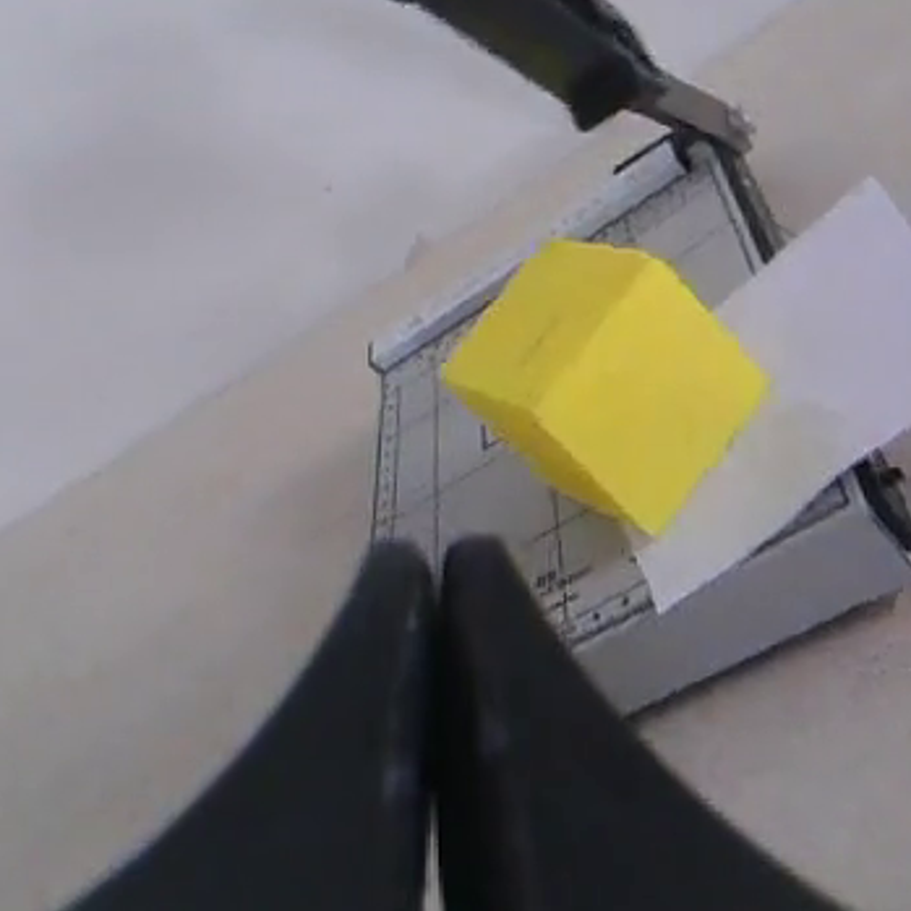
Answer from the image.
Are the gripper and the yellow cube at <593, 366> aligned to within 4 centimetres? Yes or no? No.
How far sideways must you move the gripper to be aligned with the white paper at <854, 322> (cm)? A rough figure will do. right: 13
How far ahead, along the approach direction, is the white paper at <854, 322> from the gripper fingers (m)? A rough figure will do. 0.26
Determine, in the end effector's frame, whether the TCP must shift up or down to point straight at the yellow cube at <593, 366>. down
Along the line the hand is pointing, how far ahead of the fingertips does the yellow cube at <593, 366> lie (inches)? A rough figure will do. 9
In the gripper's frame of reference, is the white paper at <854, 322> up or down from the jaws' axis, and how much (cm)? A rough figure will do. down: 7
